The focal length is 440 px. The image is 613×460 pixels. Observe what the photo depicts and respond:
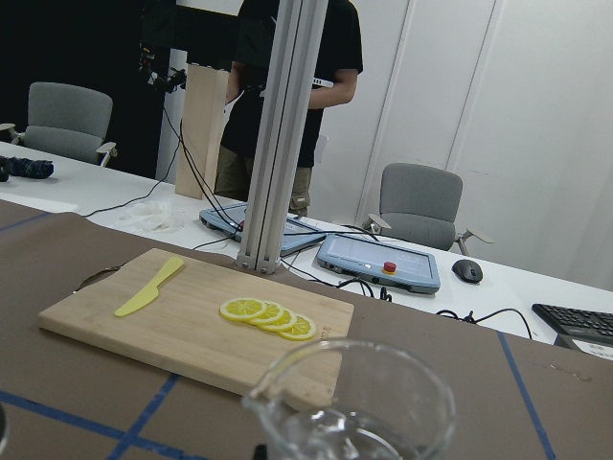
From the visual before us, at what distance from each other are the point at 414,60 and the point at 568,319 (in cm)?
174.7

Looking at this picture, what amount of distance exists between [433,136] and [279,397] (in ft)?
7.738

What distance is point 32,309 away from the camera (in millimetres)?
521

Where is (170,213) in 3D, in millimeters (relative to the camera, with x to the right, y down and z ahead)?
(-345, -39, 1117)

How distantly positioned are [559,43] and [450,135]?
0.677m

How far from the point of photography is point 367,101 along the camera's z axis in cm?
247.4

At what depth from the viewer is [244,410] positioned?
433 mm

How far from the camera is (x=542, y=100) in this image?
2318 millimetres

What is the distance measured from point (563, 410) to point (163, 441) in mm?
464

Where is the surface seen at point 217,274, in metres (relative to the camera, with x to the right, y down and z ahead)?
(-0.133, 0.069, 0.659)

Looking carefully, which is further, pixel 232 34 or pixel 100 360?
pixel 232 34

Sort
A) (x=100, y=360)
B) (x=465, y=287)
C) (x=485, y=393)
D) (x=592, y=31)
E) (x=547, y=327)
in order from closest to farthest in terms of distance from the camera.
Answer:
(x=100, y=360) → (x=485, y=393) → (x=547, y=327) → (x=465, y=287) → (x=592, y=31)

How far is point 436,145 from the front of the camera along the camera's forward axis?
247.6cm

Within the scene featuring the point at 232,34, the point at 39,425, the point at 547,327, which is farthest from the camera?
the point at 232,34

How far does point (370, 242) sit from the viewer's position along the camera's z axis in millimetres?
1218

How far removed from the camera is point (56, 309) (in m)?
0.499

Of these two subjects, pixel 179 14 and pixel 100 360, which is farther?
pixel 179 14

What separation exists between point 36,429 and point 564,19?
265.5 cm

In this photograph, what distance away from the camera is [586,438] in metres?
0.496

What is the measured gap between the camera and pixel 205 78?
1294 mm

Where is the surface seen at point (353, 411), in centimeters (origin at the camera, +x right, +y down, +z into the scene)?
(3.1, 12.3, 29.7)

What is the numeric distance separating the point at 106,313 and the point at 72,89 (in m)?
2.399
